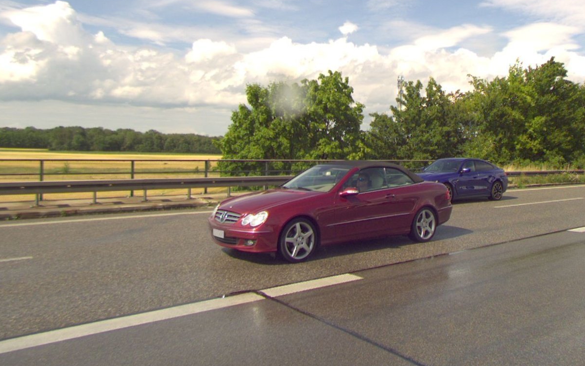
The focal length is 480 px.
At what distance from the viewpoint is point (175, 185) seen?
14561mm

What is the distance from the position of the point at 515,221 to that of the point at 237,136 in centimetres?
1801

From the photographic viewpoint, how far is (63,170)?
14.0m

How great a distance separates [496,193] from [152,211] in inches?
435

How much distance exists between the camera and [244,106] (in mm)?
26084

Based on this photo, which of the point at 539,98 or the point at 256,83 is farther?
the point at 539,98

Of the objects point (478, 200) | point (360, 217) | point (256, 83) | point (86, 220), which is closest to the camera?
point (360, 217)

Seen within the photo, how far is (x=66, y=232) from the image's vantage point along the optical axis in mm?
9522

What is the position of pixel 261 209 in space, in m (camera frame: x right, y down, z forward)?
(-0.42, 0.35, 6.89)

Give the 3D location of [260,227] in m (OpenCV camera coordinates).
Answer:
(-0.42, 0.58, 6.66)

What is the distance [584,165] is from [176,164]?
3145 centimetres

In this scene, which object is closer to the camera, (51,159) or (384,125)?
(51,159)

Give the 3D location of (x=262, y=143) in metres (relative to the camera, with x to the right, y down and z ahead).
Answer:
(-1.49, -1.97, 25.04)

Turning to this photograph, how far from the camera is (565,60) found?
113ft

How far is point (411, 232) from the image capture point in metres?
8.30

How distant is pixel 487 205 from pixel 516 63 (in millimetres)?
24813

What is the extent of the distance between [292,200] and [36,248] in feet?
13.5

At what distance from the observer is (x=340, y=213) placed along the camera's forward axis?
7178 mm

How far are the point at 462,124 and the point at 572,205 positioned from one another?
729 inches

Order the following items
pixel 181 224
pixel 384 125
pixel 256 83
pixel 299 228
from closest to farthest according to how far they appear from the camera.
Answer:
pixel 299 228 → pixel 181 224 → pixel 256 83 → pixel 384 125

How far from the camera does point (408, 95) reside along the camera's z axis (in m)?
32.2

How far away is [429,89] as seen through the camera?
33107 mm

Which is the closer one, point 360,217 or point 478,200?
point 360,217
